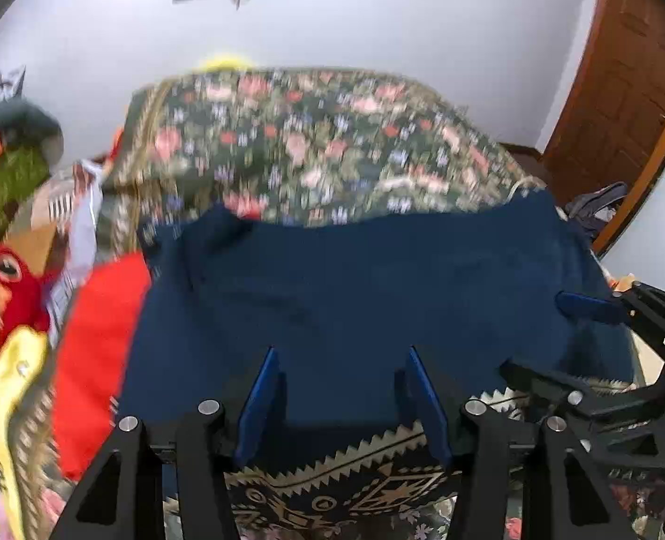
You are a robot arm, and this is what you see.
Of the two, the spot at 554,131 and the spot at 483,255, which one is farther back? the spot at 554,131
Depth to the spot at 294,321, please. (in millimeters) 160 millimetres
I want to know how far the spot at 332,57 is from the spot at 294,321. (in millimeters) 1300 millimetres
